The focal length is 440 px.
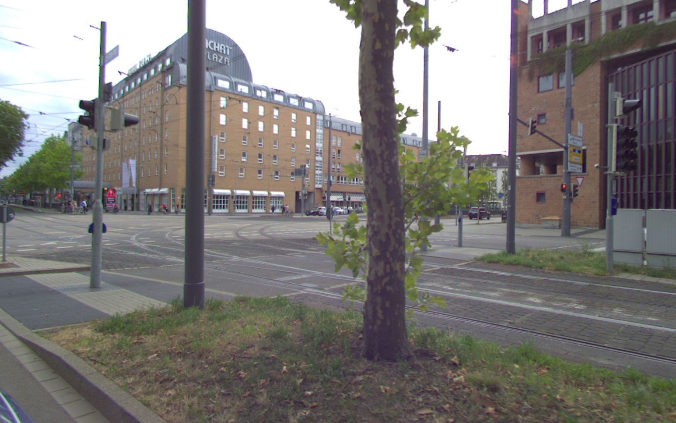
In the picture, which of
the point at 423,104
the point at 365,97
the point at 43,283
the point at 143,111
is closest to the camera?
the point at 365,97

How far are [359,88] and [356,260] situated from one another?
9.68 m

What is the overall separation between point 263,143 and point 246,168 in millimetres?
5806

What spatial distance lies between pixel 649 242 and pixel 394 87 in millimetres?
10575

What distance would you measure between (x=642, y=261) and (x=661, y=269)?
47 centimetres

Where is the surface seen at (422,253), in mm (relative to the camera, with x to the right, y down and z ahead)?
(2783, 1342, 14297)

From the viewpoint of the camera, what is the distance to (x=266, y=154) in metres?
79.3

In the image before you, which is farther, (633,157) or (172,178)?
(172,178)

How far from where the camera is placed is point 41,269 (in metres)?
9.49

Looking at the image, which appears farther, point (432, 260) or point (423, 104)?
point (423, 104)

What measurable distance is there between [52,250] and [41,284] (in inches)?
319

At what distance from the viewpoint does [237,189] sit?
75063mm

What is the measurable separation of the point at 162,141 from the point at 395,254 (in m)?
65.8

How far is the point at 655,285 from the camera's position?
8776 mm

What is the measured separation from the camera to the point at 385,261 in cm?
1240

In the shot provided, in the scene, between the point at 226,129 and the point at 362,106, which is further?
the point at 226,129

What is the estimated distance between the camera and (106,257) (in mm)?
12712

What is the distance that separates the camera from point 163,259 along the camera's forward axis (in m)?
12.5

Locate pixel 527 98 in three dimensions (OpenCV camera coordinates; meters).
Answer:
(16.79, -9.74, 37.67)

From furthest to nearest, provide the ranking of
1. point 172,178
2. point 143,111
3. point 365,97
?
point 143,111 → point 172,178 → point 365,97

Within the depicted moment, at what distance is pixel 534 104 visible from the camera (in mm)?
37190

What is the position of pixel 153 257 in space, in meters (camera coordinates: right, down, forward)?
(-5.38, 1.31, 13.04)

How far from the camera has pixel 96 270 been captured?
10251 mm
